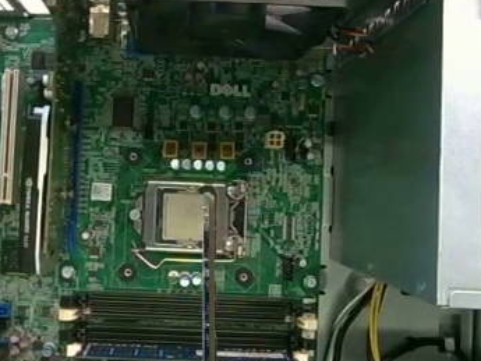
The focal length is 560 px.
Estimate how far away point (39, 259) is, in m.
0.289
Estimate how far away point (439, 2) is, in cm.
22.7
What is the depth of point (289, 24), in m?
0.267
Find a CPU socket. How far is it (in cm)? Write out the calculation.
Location: (170, 204)
Opposite edges: (139, 215), (244, 220)
Size in the image = sqrt((244 - 139)**2 + (220 - 215)**2) = 105 px
True size ~ 6.7 cm
Distance from the camera = focal length * true size / size in the image = 560 * 6.7 / 105 = 35.7 cm
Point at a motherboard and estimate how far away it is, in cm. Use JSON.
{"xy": [94, 145], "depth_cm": 36.1}
